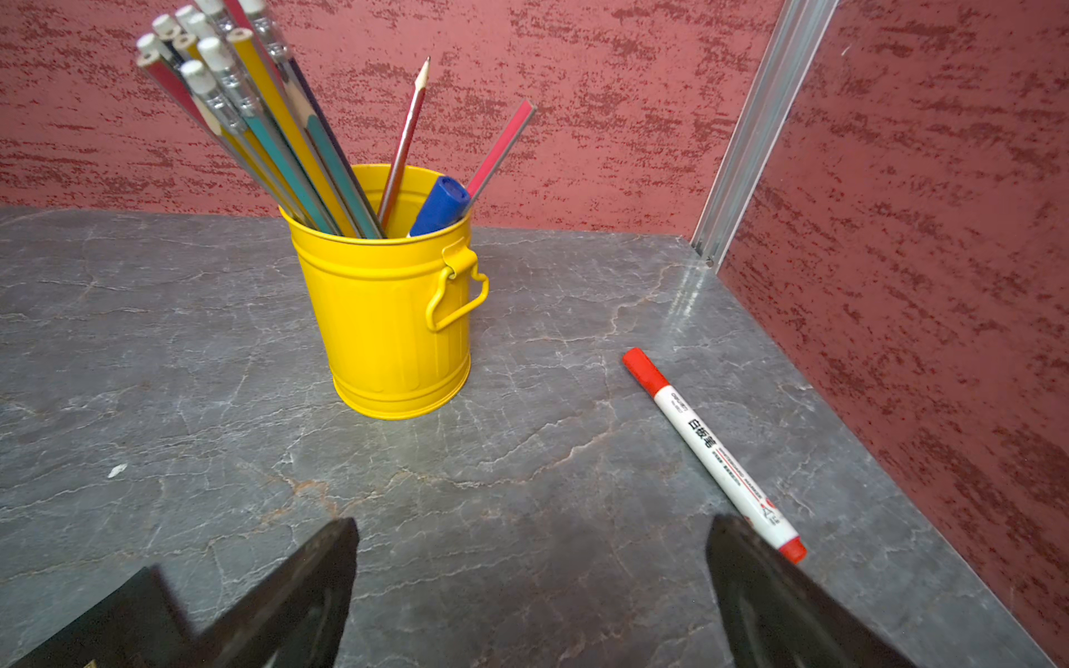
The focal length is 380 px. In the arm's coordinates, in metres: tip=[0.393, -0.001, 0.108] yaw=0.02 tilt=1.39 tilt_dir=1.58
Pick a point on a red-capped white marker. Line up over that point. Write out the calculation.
Red-capped white marker: at (714, 457)
Going straight down, the gripper lands at: (512, 664)
Offset right in the picture ~ 0.116 m
Offset up in the picture ~ 0.090 m
Picture right, in the arm's axes = (cos(yaw), sin(yaw)) = (cos(0.02), sin(0.02)) = (1.000, 0.020)
Picture up, in the arm's axes = (-sin(yaw), cos(yaw)) = (-0.020, 1.000)
Move = offset right * picture right + offset up * picture up = 0.116 * (1.000, 0.020) + 0.090 * (-0.020, 1.000) = (0.114, 0.092) m
Target = tip + move = (0.393, -0.001) + (0.114, 0.092) = (0.507, 0.091) m
Distance to move = sqrt(0.114**2 + 0.092**2) = 0.146 m
Lined up before the move (within 0.02 m)? 0.146 >= 0.02, so no
